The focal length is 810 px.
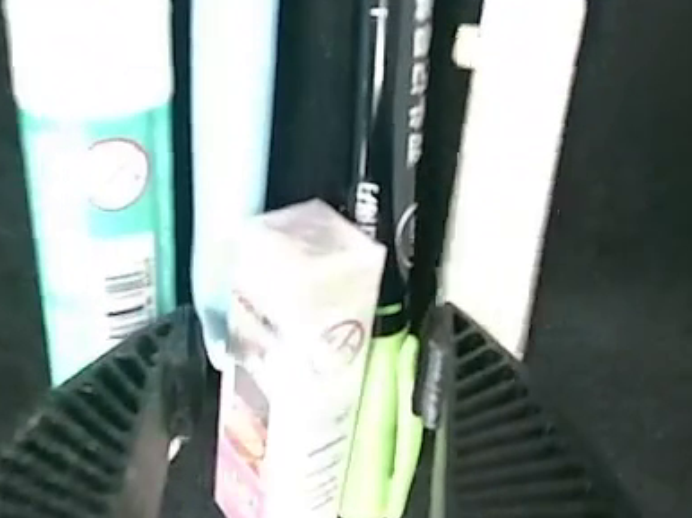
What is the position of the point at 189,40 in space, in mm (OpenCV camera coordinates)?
(-23, -32, 117)

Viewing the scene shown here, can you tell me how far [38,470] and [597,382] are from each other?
96mm

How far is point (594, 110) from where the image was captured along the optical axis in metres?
0.123

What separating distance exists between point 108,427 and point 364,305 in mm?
40

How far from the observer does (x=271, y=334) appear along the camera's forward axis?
11.5 cm

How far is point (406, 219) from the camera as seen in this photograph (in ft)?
0.406

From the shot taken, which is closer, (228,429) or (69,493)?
(69,493)

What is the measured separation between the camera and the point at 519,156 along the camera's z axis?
0.115 meters

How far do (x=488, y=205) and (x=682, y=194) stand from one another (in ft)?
0.108

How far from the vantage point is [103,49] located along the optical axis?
100mm

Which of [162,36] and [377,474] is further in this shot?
[377,474]

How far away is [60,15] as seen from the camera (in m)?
0.097

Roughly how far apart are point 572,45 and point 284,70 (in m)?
0.039

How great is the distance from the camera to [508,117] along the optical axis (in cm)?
11.3

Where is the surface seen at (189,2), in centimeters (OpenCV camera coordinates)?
(-2.2, -3.7, 11.3)

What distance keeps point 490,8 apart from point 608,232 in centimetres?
4.4

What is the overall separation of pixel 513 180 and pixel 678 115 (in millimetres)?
28

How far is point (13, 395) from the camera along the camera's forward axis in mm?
146

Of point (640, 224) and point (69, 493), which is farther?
point (640, 224)

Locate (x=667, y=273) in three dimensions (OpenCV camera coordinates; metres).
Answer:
(0.051, 0.002, 0.138)

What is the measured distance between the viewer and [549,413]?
4.14 inches
